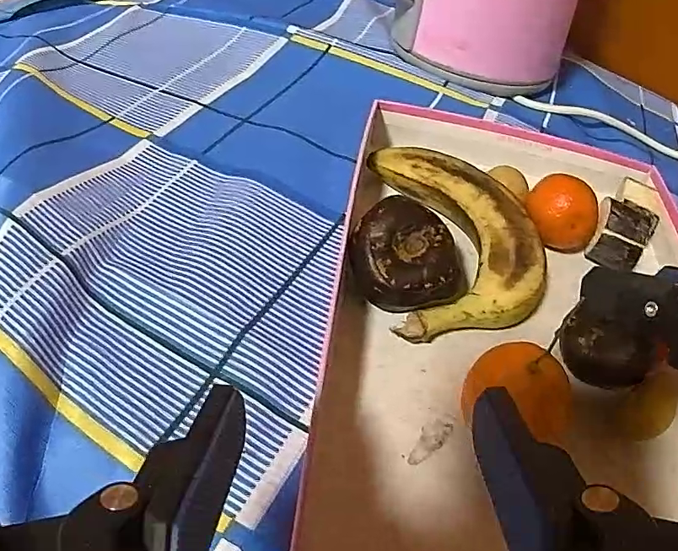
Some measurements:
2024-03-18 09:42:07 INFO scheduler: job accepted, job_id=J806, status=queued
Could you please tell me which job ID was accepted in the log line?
The job ID is J806.
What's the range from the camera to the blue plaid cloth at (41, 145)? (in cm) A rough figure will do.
~26 centimetres
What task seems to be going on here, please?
A gripper seems to be picking up or sorting items in a shallow box.
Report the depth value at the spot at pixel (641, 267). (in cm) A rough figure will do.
~26 centimetres
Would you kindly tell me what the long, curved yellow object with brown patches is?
It is a ripe banana with browned skin.
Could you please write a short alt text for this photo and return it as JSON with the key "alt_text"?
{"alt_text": "A gripper above a pink-edged box holding a banana, orange fruits and dark round objects, on a blue plaid cloth"}
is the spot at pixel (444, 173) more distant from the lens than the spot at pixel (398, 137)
no
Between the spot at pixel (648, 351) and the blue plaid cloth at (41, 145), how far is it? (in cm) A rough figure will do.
~33 centimetres
